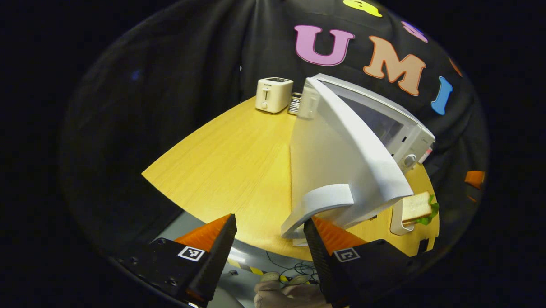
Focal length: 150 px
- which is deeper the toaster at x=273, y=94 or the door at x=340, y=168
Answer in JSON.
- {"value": "toaster"}
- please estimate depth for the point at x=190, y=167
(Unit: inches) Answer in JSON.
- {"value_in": 13.2}
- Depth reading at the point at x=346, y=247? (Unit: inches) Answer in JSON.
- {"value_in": 2.9}
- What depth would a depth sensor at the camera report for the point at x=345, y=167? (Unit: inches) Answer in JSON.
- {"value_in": 4.8}
